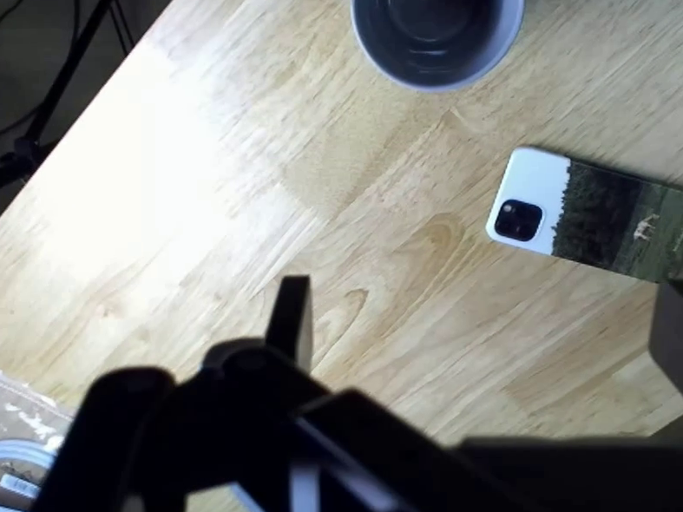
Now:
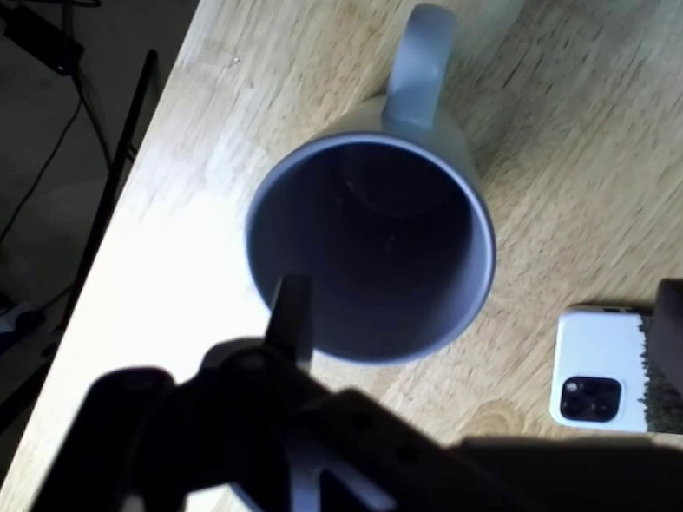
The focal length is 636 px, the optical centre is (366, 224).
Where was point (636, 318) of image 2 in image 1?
[567, 161]
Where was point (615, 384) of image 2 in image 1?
[538, 211]
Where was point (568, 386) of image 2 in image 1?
[505, 207]
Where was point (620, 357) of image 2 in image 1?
[547, 190]
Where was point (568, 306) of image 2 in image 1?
[520, 145]
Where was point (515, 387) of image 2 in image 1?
[464, 205]
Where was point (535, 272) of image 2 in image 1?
[503, 113]
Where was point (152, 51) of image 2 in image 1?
out of view
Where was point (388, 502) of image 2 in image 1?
on the gripper
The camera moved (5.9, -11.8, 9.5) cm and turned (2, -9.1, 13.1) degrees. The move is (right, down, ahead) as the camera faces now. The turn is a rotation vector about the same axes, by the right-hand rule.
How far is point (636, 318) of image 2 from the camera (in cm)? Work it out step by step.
Same point in image 1: (567, 161)
Lens distortion: small
Corrected for the turn = (567, 161) rotated by (-2, 9.1, -13.1) degrees = (664, 121)
Shift in y = 121 - 318 = -197 px
Pixels from centre = 121 - 224 = -103 px
Depth = (focal length * move down - pixels from centre * move ahead) / shift = (636 * (-11.8) - (-103) * 9.5) / (-197) = (-7504.8 - (-978.5)) / (-197) = -6526.3 / (-197) = 33.1 cm
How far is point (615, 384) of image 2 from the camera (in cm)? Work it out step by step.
Same point in image 1: (538, 211)
Lens distortion: small
Corrected for the turn = (538, 211) rotated by (-2, 9.1, -13.1) degrees = (646, 180)
Shift in y = 180 - 384 = -204 px
Pixels from centre = 180 - 224 = -44 px
Depth = (focal length * move down - pixels from centre * move ahead) / shift = (636 * (-11.8) - (-44) * 9.5) / (-204) = (-7504.8 - (-418)) / (-204) = -7086.8 / (-204) = 34.7 cm
